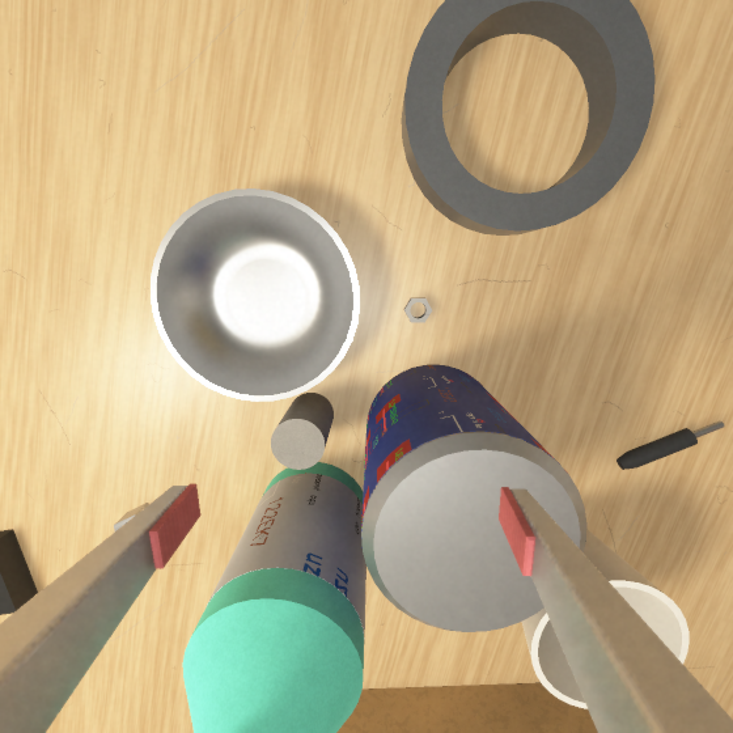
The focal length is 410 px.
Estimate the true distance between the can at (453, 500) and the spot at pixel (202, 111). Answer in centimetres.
21.6
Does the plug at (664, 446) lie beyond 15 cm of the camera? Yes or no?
Yes
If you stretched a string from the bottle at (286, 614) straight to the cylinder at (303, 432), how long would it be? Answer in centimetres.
7.7
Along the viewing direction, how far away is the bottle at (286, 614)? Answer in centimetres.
13.9
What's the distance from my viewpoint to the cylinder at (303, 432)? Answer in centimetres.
19.5
